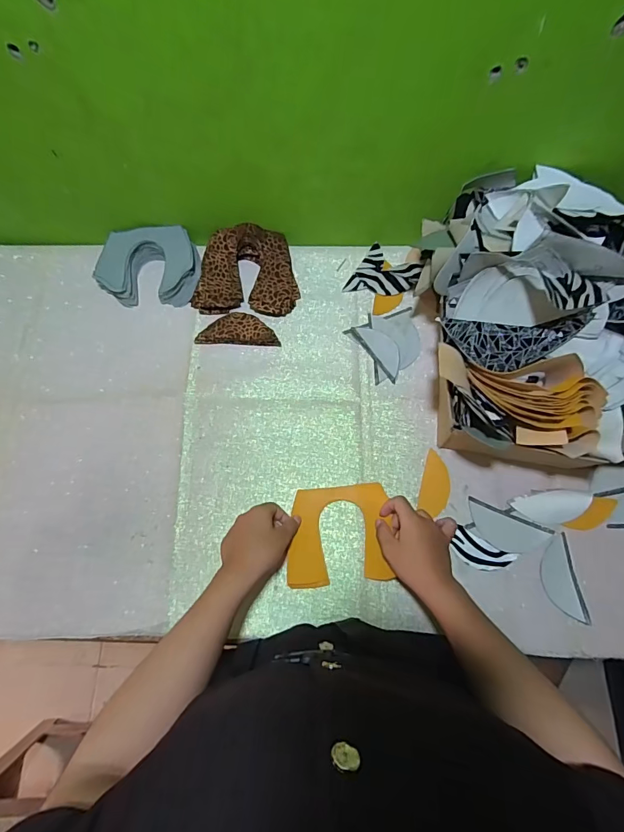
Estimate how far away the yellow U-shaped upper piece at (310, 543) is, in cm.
55.4
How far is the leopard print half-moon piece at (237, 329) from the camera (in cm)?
65.6
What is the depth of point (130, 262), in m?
0.663
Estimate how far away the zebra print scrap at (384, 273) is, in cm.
68.0
